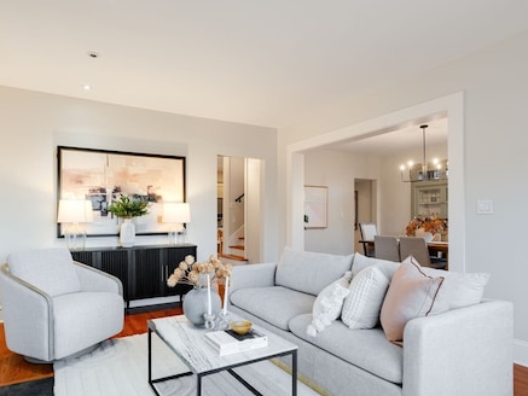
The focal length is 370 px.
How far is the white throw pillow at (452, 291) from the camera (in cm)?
200.2
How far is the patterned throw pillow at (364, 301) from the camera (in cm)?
219.9
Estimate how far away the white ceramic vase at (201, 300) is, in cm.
230.1
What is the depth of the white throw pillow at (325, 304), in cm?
227.0
